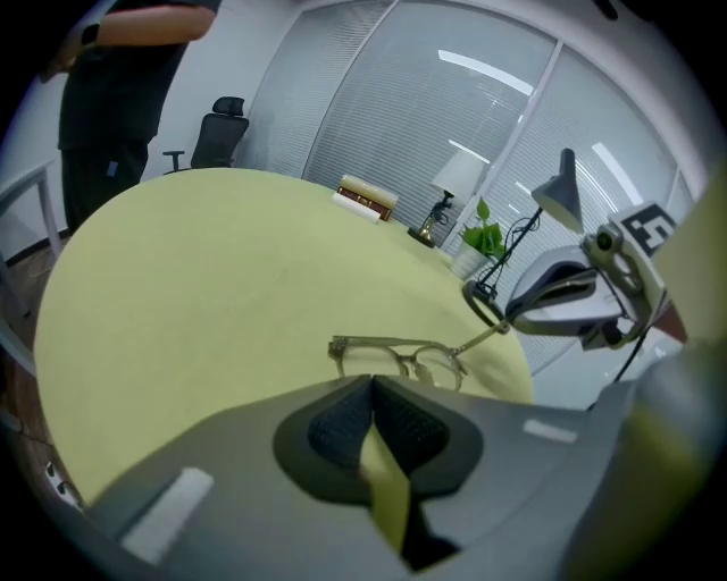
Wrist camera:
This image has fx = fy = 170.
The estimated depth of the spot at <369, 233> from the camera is 16.5in.
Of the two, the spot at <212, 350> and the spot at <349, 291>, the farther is the spot at <349, 291>.
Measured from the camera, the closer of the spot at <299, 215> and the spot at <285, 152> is the spot at <299, 215>.
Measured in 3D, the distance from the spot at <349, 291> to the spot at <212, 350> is 5.6in.
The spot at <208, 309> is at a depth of 4.1in.
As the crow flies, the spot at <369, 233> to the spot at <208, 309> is 14.8in.
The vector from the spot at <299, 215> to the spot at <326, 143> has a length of 40.7in.
